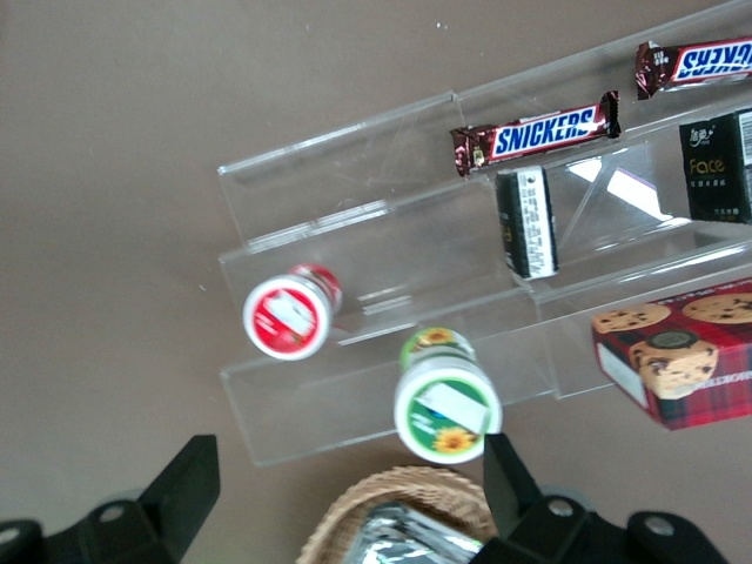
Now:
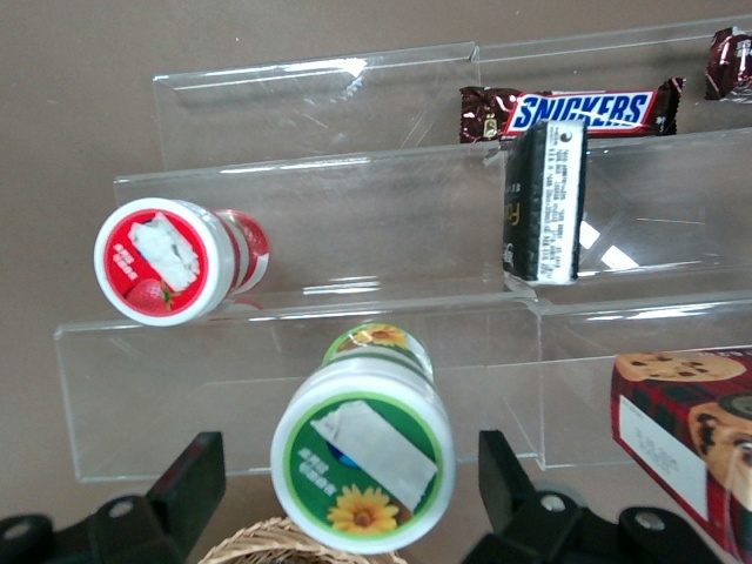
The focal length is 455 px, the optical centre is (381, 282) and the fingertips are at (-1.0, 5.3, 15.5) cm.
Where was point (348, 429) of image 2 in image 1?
[436, 398]
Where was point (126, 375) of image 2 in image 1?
[272, 393]
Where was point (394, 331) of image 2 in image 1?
[444, 332]
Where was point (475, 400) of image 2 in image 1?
[504, 363]
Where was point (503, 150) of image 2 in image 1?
[491, 182]
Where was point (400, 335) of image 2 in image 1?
[448, 333]
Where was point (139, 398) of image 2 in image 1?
[283, 406]
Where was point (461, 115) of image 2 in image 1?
[454, 149]
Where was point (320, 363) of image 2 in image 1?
[400, 360]
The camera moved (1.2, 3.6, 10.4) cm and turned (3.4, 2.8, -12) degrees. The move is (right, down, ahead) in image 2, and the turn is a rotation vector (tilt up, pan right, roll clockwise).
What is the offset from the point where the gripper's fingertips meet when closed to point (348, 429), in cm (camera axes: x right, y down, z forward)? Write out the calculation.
Same point in image 1: (436, 398)
Lens distortion: small
Without the rotation = (436, 398) rotated by (-3.4, -2.8, 12) degrees = (386, 433)
Parallax in x = 386 - 348 = 38 px
Pixels from centre = 386 - 381 = 5 px
Depth = (focal length * move right - pixels from centre * move ahead) / parallax = (455 * 1.2 - 5 * 10.4) / 38 = (546 - 52) / 38 = 494 / 38 = 13.0 cm
Right of the camera = (x - centre x) * depth / focal length = (348 - 381) * 13.0 / 455 = -0.9 cm
Down from the camera = (y - centre y) * depth / focal length = (429 - 282) * 13.0 / 455 = 4.2 cm
From the fingertips = (right, down, depth) - fingertips = (-0.9, 4.2, 13.0) - (-1.0, 5.3, 15.5) = (0.1, -1.1, -2.5) cm
Between the fingers? maybe
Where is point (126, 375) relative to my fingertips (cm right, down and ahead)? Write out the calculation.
Same point in image 1: (272, 393)
Lens distortion: small
Without the rotation = (272, 393) rotated by (-3.4, -2.8, 12) degrees = (222, 395)
Parallax in x = 222 - 126 = 96 px
Pixels from centre = 222 - 381 = -159 px
Depth = (focal length * move right - pixels from centre * move ahead) / parallax = (455 * 1.2 - (-159) * 10.4) / 96 = (546 - (-1653.6)) / 96 = 2199.6 / 96 = 22.9 cm
Right of the camera: about -13.0 cm
Down from the camera: about 4.7 cm
From the fingertips = (right, down, depth) - fingertips = (-13.0, 4.7, 22.9) - (-1.0, 5.3, 15.5) = (-12.0, -0.6, 7.4) cm
Between the fingers? no
